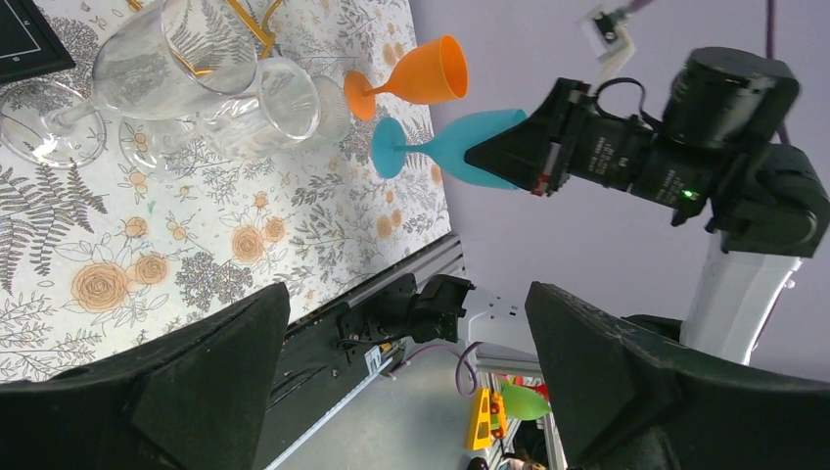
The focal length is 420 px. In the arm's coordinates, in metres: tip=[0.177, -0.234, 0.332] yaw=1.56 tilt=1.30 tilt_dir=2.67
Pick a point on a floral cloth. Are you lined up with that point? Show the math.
Floral cloth: at (133, 252)
Spot straight below the gripper: (50, 300)
Offset right in the picture ≈ 0.054 m
Offset up in the picture ≈ 0.044 m
Picture right, in the arm's axes = (cos(yaw), sin(yaw)) = (cos(1.56), sin(1.56)) = (0.011, 1.000)
Picture up, in the arm's axes = (-sin(yaw), cos(yaw)) = (-1.000, 0.011)
Move = offset right × picture right + offset up × picture up = 0.054 × (0.011, 1.000) + 0.044 × (-1.000, 0.011) = (-0.043, 0.054) m
Target = tip + move = (0.177, -0.234) + (-0.043, 0.054) = (0.134, -0.180) m
Length of the move = √((-0.043)² + 0.054²) = 0.069 m
Lined up (within 0.02 m)? 0.069 ≥ 0.02, so no
